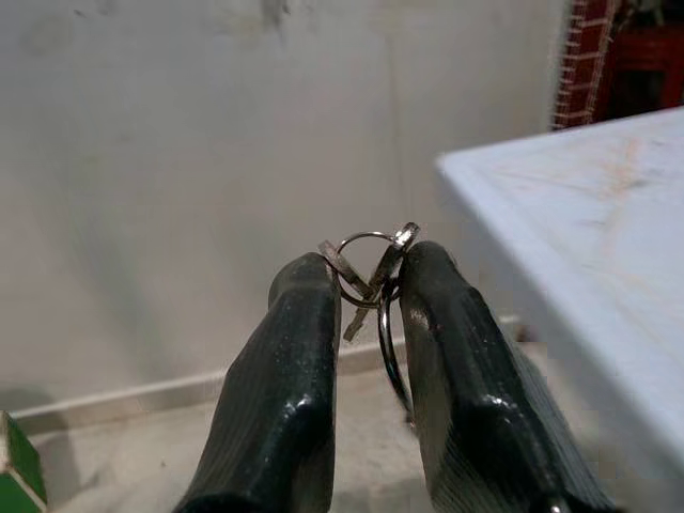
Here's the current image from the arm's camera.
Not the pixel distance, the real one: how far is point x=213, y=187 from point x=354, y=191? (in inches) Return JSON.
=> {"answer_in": 10.5}
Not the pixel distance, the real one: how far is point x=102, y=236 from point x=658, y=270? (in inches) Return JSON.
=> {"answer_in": 34.1}
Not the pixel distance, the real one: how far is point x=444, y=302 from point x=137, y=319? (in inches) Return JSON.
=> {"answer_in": 37.3}
